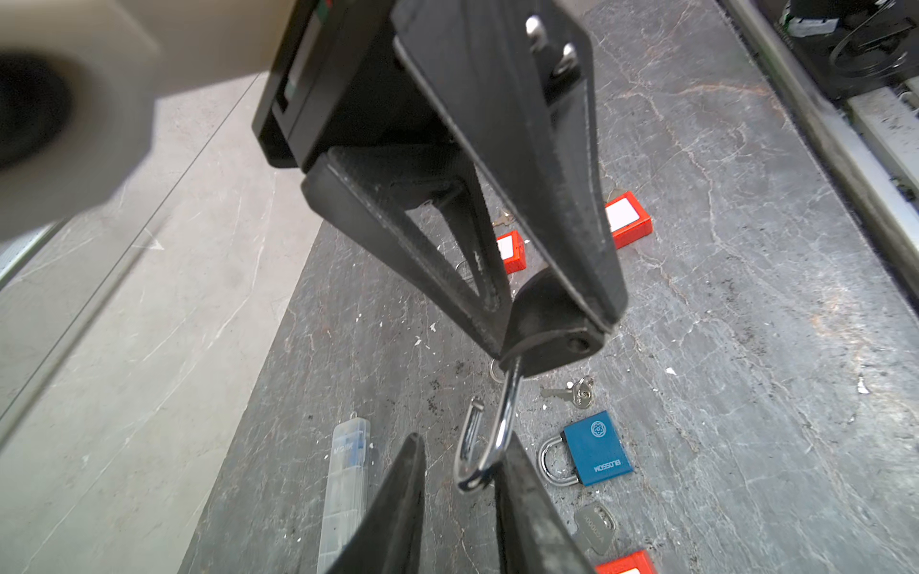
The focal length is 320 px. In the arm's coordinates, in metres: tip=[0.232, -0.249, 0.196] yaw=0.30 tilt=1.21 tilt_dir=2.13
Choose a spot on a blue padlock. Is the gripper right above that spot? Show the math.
Blue padlock: pixel (591, 439)
Going straight down, the gripper lands at: (609, 502)
Offset right in the image: about 0.001 m
Offset up in the image: about 0.033 m
Image right, in the arm's axes = (cos(yaw), sin(yaw)) = (cos(0.30), sin(0.30)) = (0.955, 0.296)
Image up, in the arm's axes = (-sin(yaw), cos(yaw)) = (-0.296, 0.955)
Move = offset right * image right + offset up * image up = 0.001 * (0.955, 0.296) + 0.033 * (-0.296, 0.955) = (-0.009, 0.032) m
Goal = tip + move = (0.232, -0.249) + (-0.009, 0.032) = (0.223, -0.217) m
Length of the move = sqrt((-0.009)^2 + 0.032^2) = 0.033 m
Lined up (within 0.02 m)? 0.033 >= 0.02, so no
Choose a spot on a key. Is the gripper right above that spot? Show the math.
Key: pixel (595, 523)
Going straight down, the gripper lands at: (609, 502)
Offset right in the image: about -0.013 m
Offset up in the image: about -0.011 m
Image right, in the arm's axes = (cos(yaw), sin(yaw)) = (cos(0.30), sin(0.30)) = (0.955, 0.296)
Image up, in the arm's axes = (-sin(yaw), cos(yaw)) = (-0.296, 0.955)
Move = offset right * image right + offset up * image up = -0.013 * (0.955, 0.296) + (-0.011) * (-0.296, 0.955) = (-0.009, -0.014) m
Goal = tip + move = (0.232, -0.249) + (-0.009, -0.014) = (0.223, -0.263) m
Length of the move = sqrt((-0.009)^2 + (-0.014)^2) = 0.017 m
Lined up (within 0.02 m)? 0.017 < 0.02, so yes
